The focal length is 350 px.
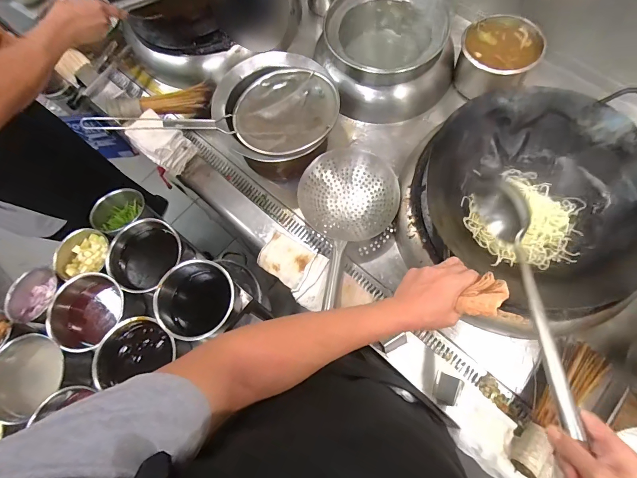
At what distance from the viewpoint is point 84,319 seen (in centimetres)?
76.8

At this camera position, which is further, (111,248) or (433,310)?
(111,248)

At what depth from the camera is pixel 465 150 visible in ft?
2.27

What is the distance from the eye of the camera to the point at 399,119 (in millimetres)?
1013

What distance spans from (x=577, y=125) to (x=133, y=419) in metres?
0.88

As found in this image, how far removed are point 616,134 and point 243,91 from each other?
782mm

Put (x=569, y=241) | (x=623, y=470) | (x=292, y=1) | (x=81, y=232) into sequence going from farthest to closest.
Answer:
(x=292, y=1)
(x=81, y=232)
(x=569, y=241)
(x=623, y=470)

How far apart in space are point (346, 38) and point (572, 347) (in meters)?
0.87

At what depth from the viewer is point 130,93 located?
981mm

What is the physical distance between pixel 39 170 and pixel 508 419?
1.23 m

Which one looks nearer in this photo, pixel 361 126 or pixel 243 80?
pixel 243 80

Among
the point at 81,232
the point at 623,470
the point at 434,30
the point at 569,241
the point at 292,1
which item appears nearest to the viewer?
the point at 623,470

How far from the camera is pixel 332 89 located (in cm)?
78.6

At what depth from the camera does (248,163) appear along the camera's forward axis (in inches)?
36.66

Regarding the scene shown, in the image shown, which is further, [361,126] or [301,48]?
[301,48]

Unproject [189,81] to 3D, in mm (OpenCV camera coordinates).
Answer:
(-417, -509, 1114)

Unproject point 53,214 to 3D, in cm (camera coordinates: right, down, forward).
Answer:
(-79.7, -7.5, 103.9)

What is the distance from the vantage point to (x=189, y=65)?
42.93 inches

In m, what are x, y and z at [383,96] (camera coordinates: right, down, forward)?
(0.189, -0.413, 1.003)

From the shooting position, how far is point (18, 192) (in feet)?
2.82

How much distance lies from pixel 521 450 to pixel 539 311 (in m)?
0.29

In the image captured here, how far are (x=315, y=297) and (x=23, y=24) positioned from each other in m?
1.29

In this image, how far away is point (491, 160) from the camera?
0.75 metres
